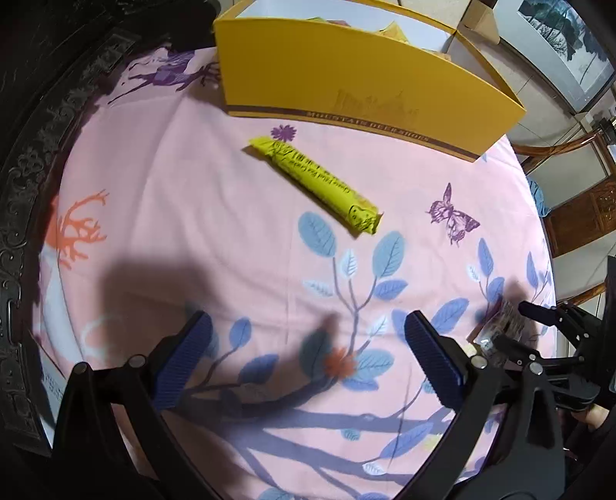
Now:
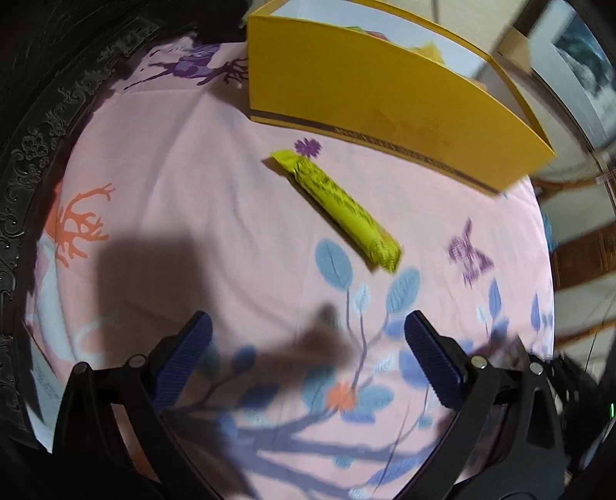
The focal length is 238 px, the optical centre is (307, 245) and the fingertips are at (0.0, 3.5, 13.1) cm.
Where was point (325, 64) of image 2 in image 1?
[288, 55]
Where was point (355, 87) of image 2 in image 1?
[319, 72]
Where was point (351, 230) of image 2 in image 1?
[329, 201]
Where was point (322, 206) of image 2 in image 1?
[300, 182]
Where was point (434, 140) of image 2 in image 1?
[402, 112]
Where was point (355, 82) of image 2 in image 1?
[318, 67]
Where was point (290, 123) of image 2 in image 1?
[265, 113]
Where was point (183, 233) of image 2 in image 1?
[175, 224]
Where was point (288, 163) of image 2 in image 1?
[264, 147]
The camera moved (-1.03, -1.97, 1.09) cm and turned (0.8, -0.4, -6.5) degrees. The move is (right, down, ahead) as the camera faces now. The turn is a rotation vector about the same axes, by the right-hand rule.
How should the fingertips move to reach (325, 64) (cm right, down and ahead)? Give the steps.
Match in image 1: (288, 55)
Lens distortion: too large to triangulate
Depth by eye ≈ 13.6 cm
Right of the camera ≈ 1.3 cm
Down from the camera ≈ -13.2 cm
From the fingertips = (right, down, depth) - fingertips = (1.3, -13.2, 13.6) - (0.0, 3.5, 13.1) = (1.3, -16.7, 0.5) cm
Would the fingertips close on that exact spot? no
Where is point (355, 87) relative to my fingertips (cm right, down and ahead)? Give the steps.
Match in image 1: (319, 72)
Lens distortion: too large to triangulate
Depth by eye ≈ 15.3 cm
Right of the camera ≈ 3.8 cm
Down from the camera ≈ -12.3 cm
From the fingertips = (right, down, depth) - fingertips = (3.8, -12.3, 15.3) - (0.0, 3.5, 13.1) = (3.8, -15.8, 2.2) cm
Would the fingertips close on that exact spot? no
